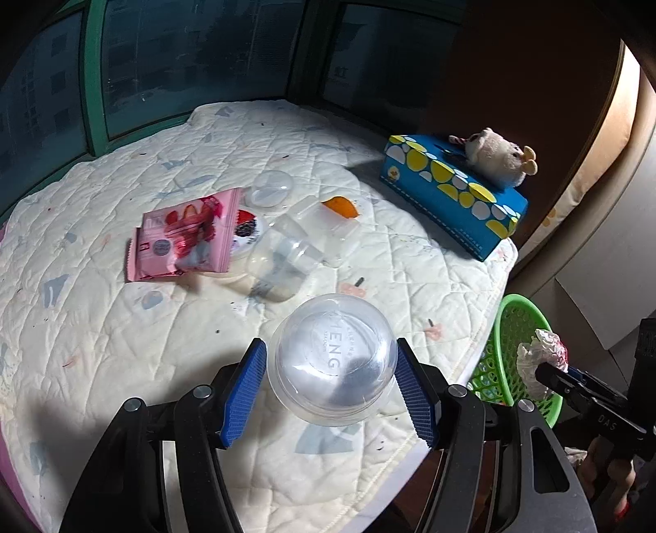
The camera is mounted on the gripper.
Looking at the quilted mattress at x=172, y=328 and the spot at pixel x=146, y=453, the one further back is the quilted mattress at x=172, y=328.
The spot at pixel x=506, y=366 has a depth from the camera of 47 centimeters.
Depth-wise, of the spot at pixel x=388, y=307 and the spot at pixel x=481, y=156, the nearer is the spot at pixel x=388, y=307.
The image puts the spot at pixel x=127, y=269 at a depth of 20 centimeters.
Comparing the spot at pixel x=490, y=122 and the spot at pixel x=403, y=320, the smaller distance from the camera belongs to the spot at pixel x=403, y=320.
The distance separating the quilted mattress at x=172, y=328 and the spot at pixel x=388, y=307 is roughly 20 centimeters.
